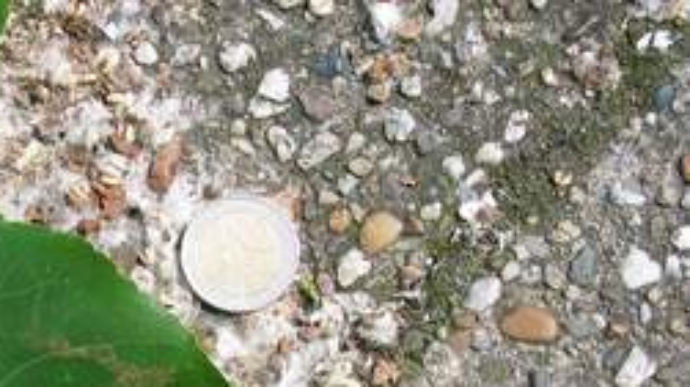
Let me know whether the silver coin near (240, 253) exceeds 1.5 centimetres in width. Answer yes or no.
Answer: Yes.
